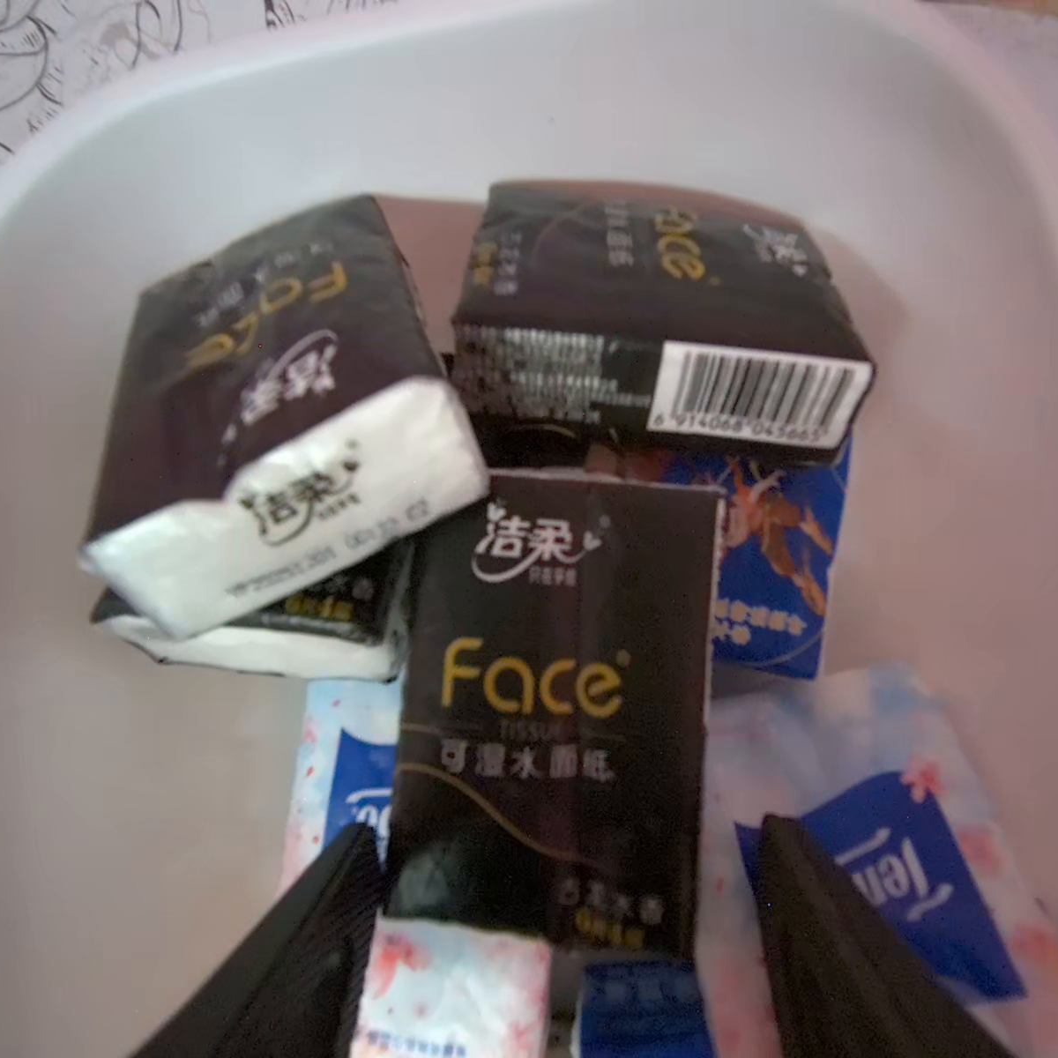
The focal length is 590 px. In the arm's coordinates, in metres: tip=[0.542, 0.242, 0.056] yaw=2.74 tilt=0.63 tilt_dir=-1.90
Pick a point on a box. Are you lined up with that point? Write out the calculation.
Box: at (11, 460)
Going straight down, the gripper lands at: (571, 856)
Gap right in the picture ≈ -0.083 m
Gap up in the picture ≈ 0.056 m
Picture right, in the arm's axes = (cos(yaw), sin(yaw)) = (cos(2.74), sin(2.74)) = (-0.920, 0.391)
Picture up, in the arm's axes = (-sin(yaw), cos(yaw)) = (-0.391, -0.920)
Move = gap right × picture right + gap up × picture up = -0.083 × (-0.920, 0.391) + 0.056 × (-0.391, -0.920) = (0.054, -0.084) m
Goal = tip + move = (0.542, 0.242) + (0.054, -0.084) = (0.596, 0.158) m
Distance to move = √(0.054² + (-0.084)²) = 0.100 m
Lined up (within 0.02 m)? 0.100 ≥ 0.02, so no
